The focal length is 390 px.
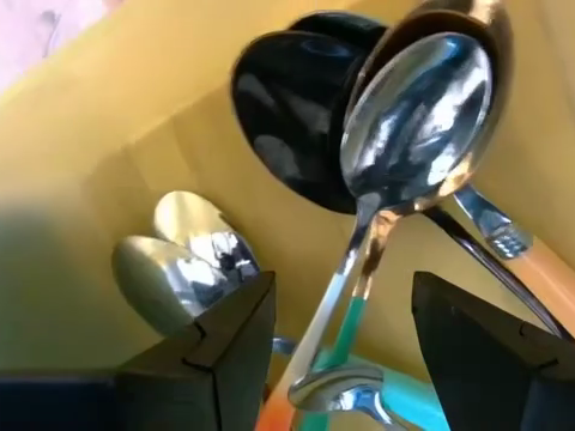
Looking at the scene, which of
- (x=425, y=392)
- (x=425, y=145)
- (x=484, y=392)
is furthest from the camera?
(x=425, y=392)

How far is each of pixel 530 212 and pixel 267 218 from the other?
0.297 ft

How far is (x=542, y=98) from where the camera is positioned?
0.116 meters

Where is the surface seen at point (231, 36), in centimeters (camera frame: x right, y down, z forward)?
(-1.8, -5.7, 12.5)

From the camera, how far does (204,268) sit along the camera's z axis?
13.4 cm

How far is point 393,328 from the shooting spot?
144 millimetres

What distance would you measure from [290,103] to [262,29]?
0.129 ft

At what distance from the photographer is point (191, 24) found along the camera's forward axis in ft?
0.411

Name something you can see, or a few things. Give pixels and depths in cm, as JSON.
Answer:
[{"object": "spoon", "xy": [411, 102], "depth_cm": 9.0}]

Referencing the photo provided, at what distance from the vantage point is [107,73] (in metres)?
0.132

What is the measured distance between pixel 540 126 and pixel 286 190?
0.085 m

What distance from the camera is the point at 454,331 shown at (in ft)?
0.259

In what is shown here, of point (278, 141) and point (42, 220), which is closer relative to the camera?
point (278, 141)

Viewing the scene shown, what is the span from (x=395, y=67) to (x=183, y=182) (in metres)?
0.084

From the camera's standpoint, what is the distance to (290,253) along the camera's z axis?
141mm

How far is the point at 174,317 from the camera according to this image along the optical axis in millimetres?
140

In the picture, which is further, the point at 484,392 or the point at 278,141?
the point at 278,141

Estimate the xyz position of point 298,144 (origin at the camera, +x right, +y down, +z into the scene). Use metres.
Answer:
(0.003, -0.019, 0.102)
